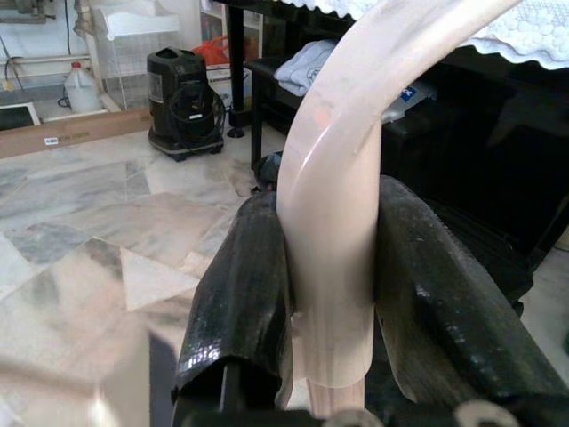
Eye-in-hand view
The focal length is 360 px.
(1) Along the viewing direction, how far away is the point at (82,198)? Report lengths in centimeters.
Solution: 127.1 cm.
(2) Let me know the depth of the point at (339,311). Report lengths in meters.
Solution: 0.082 m.
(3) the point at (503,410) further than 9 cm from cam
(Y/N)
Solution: N.
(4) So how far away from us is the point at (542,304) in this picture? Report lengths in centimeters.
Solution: 100.2 cm.
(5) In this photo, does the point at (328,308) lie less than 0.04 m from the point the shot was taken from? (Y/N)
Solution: N.
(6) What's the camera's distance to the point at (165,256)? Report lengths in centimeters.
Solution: 107.4 cm.
